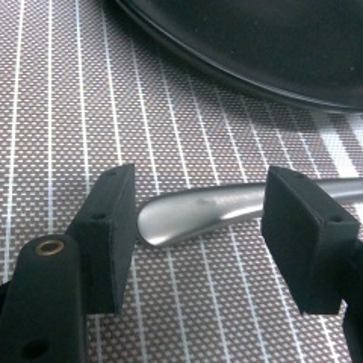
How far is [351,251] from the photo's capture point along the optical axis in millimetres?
72

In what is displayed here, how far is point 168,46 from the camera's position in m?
0.14

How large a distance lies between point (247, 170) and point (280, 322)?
2.42 inches

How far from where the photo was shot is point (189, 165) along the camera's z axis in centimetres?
13.5

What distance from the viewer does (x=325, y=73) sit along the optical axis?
0.18m

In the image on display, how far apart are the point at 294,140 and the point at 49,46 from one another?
0.403ft

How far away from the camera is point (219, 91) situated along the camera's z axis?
0.536ft

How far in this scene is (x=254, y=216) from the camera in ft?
0.42

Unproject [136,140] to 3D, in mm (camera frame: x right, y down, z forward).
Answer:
(-18, -17, 135)

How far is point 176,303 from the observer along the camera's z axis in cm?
10.6

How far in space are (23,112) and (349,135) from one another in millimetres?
157

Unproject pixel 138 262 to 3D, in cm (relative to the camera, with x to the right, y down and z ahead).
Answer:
(-1.4, 2.7, 10.9)

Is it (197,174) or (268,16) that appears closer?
(197,174)

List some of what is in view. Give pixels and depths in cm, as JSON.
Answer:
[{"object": "table knife", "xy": [238, 203], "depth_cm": 13.2}, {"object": "striped placemat", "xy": [79, 114], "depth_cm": 13.3}]

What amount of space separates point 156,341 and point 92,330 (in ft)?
0.06

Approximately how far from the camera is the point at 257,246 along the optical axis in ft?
0.41

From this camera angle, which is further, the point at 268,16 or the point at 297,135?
the point at 268,16

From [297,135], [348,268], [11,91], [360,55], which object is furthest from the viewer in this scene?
[360,55]
